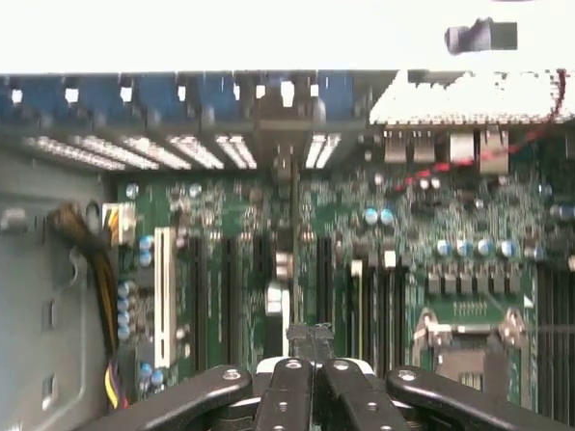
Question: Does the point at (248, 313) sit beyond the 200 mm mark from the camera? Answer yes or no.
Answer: yes

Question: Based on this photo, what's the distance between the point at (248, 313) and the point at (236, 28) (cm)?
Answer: about 18.6 cm

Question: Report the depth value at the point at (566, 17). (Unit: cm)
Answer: about 9.9 cm

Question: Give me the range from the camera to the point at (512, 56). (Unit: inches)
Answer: about 3.9 in

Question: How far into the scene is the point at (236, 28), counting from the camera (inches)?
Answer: about 3.9 in

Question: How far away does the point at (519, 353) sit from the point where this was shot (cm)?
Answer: about 24.5 cm

